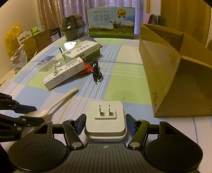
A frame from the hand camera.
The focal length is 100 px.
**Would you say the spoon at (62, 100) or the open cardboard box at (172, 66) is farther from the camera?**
The spoon is deeper.

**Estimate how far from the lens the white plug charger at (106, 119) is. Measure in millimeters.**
Roughly 121mm from the viewpoint.

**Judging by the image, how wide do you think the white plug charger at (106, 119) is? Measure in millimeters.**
Probably around 50mm.

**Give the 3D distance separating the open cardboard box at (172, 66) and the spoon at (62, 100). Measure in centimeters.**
Around 22.6cm.

